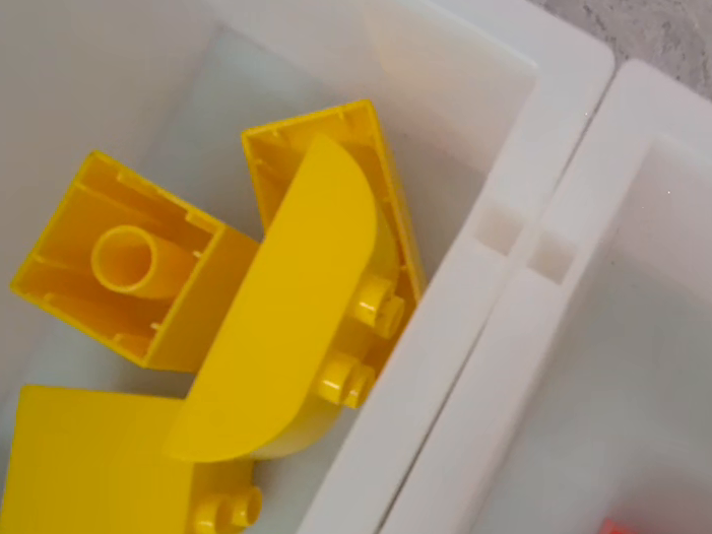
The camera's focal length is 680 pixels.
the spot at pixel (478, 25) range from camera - 11.9 cm
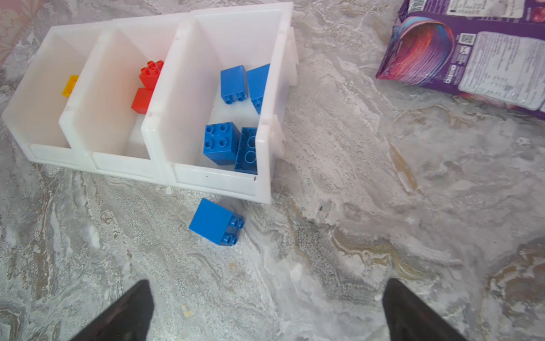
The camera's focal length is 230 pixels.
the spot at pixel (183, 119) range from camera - 25.4 cm
